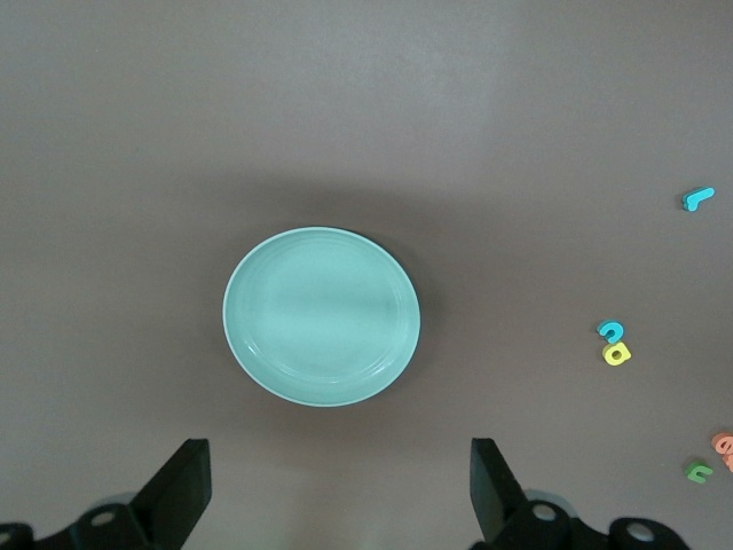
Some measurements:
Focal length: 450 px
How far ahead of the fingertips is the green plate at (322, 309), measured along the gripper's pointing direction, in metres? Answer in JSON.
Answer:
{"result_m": 0.300}
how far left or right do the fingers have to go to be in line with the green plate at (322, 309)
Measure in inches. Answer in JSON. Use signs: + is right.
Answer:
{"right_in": -1.6}
